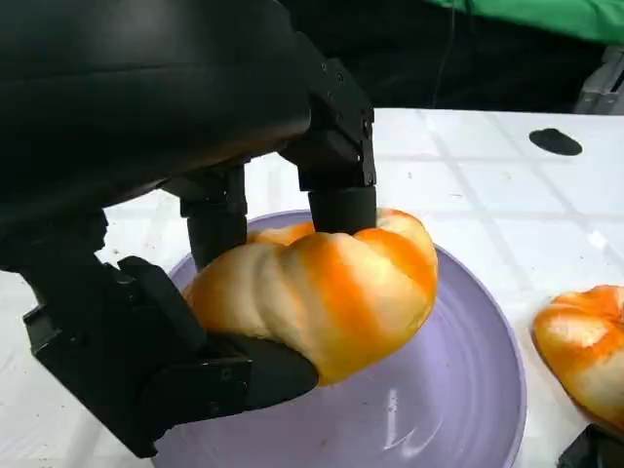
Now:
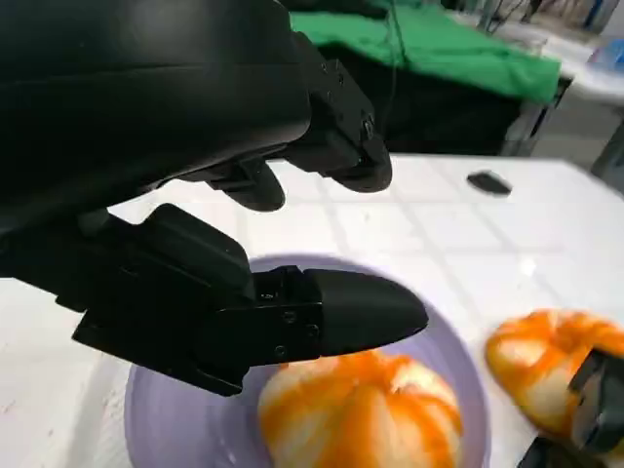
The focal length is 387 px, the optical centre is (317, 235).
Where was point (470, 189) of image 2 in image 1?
[532, 148]
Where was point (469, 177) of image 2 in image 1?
[532, 135]
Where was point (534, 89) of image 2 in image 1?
[620, 30]
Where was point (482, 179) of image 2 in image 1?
[546, 138]
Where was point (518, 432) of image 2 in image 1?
[567, 419]
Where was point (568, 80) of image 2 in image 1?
out of view
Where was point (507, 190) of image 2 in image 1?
[575, 150]
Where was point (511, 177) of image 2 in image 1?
[581, 137]
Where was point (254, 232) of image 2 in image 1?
[286, 187]
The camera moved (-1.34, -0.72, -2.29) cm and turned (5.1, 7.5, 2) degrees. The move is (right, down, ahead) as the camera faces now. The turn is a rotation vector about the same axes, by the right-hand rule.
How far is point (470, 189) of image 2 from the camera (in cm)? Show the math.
Match in image 1: (532, 148)
Lens distortion: small
Without the rotation = (532, 148) rotated by (-5.1, -7.5, -2) degrees = (465, 182)
Parallax in y = 182 - 189 = -7 px, too small to triangulate
Estimated depth ≈ 46.7 cm
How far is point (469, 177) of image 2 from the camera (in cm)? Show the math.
Match in image 1: (532, 135)
Lens distortion: small
Without the rotation = (532, 135) rotated by (-5.1, -7.5, -2) degrees = (464, 170)
Parallax in y = 170 - 177 = -7 px, too small to triangulate
Estimated depth ≈ 49.0 cm
